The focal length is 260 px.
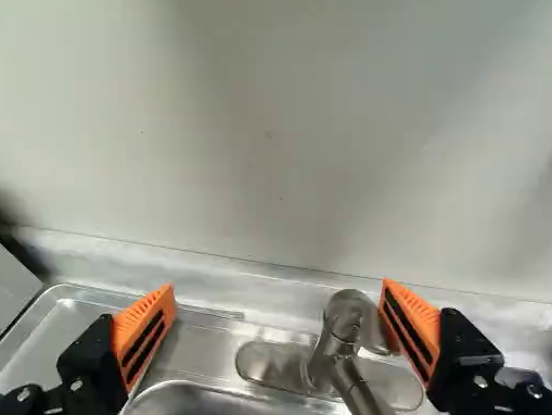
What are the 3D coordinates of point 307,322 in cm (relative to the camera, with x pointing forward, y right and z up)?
(40.7, 5.1, -18.6)

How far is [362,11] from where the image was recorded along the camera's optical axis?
190 millimetres

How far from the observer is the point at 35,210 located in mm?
405

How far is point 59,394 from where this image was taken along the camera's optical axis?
0.094 metres

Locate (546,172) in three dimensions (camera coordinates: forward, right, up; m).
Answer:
(0.234, 0.245, 0.032)

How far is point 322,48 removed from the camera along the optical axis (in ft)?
0.682

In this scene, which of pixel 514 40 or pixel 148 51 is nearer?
pixel 514 40

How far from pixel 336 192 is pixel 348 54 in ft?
0.422

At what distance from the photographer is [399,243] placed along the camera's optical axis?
320 millimetres

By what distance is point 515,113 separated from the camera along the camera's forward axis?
210 millimetres

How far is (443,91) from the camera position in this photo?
0.211 m

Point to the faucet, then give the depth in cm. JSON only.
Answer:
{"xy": [350, 354], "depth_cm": 25.0}

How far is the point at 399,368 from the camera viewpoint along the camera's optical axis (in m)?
0.357

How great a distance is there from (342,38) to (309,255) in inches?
9.87

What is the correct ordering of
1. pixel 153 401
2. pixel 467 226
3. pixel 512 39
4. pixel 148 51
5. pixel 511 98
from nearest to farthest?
pixel 512 39, pixel 511 98, pixel 148 51, pixel 467 226, pixel 153 401

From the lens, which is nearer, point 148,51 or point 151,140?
point 148,51

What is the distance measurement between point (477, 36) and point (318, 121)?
0.123m

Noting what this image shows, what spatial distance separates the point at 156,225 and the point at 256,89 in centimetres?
24.9
